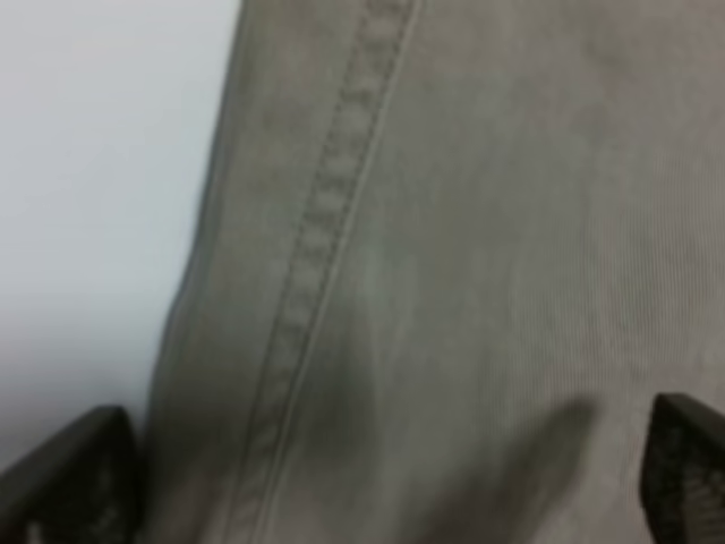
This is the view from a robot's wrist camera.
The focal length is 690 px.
> Camera-to-point at (135, 144) range?
approx. 10.5 centimetres
> I want to know how far the point at (223, 41) is from the camera.
approx. 10.3 centimetres
> Is the point at (173, 47) or is the point at (578, 408) the farther one from the camera?
the point at (578, 408)
> At what distance from the camera does the point at (210, 127) appear?
approx. 10.6 centimetres
